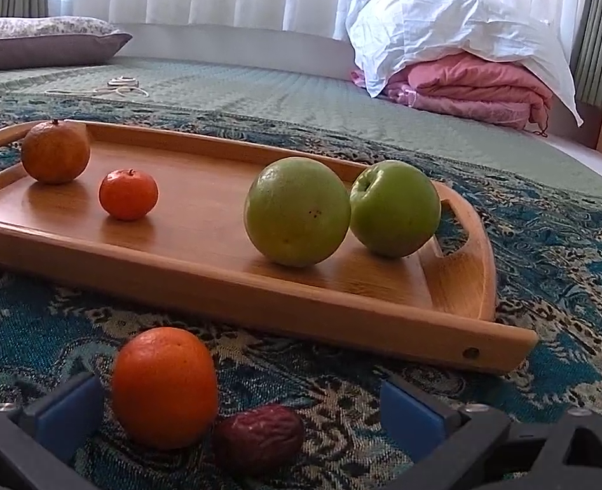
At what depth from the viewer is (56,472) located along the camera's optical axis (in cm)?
6.0

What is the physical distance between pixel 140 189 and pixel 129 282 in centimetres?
8.3

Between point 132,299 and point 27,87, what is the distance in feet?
2.728

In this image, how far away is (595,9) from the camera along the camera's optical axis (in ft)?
4.484

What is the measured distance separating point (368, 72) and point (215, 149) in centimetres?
104.1

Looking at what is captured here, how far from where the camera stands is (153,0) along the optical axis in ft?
5.080

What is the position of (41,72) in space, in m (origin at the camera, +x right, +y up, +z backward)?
(-0.679, 0.474, -1.072)

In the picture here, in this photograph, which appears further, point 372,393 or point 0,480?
point 372,393

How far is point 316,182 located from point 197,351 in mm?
121

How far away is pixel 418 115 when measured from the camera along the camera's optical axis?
113.9 centimetres

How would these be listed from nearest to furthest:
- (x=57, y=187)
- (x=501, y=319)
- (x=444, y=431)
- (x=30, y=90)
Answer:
(x=444, y=431), (x=501, y=319), (x=57, y=187), (x=30, y=90)

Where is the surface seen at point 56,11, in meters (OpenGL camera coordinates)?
(-0.955, 0.968, -1.571)

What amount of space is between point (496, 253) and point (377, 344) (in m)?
0.190

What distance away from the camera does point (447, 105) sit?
1267 millimetres

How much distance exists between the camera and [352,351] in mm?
213

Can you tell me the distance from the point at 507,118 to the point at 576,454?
141.7 cm

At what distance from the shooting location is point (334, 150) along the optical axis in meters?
0.528

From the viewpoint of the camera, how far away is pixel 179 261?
20.4cm

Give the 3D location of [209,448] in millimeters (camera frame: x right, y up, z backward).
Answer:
(-29, -67, -144)

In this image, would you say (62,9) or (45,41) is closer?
(45,41)

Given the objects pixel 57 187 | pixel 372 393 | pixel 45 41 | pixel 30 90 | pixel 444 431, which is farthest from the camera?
pixel 45 41

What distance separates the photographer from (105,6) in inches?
61.26

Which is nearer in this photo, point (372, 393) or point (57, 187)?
point (372, 393)
